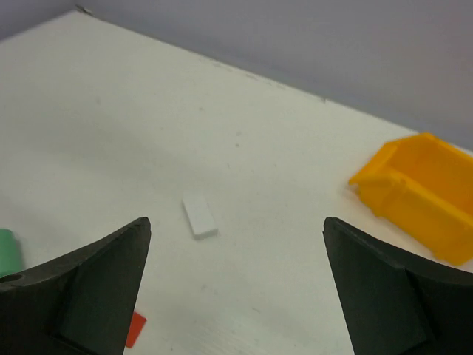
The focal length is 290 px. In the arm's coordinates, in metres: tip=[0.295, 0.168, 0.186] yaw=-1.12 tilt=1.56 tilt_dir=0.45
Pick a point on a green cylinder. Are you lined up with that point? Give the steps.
Green cylinder: pixel (10, 254)
Where the gripper would land if lowered straight down: (224, 320)
Error right in the image ≈ -0.242 m
Error up in the image ≈ 0.058 m
Image right, in the arm's axes = (cos(yaw), sin(yaw)) = (cos(-1.12), sin(-1.12)) = (0.436, -0.900)
Image up, in the arm's axes = (-sin(yaw), cos(yaw)) = (0.900, 0.436)
Move = error right × image right + error up × image up = -0.242 × (0.436, -0.900) + 0.058 × (0.900, 0.436) = (-0.053, 0.243) m
Target = tip + move = (0.295, 0.168) + (-0.053, 0.243) = (0.242, 0.411) m
Length of the move = √((-0.053)² + 0.243²) = 0.249 m
Lined up (within 0.02 m)? 0.249 ≥ 0.02, so no
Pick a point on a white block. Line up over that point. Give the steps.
White block: pixel (201, 220)
Where the gripper would land if lowered straight down: (224, 320)
Error right in the image ≈ -0.035 m
Error up in the image ≈ 0.114 m
Image right, in the arm's axes = (cos(yaw), sin(yaw)) = (cos(-1.12), sin(-1.12)) = (0.436, -0.900)
Image up, in the arm's axes = (-sin(yaw), cos(yaw)) = (0.900, 0.436)
Move = error right × image right + error up × image up = -0.035 × (0.436, -0.900) + 0.114 × (0.900, 0.436) = (0.087, 0.081) m
Target = tip + move = (0.295, 0.168) + (0.087, 0.081) = (0.382, 0.249) m
Length of the move = √(0.087² + 0.081²) = 0.119 m
Lined up before the move (within 0.02 m)? 0.119 ≥ 0.02, so no
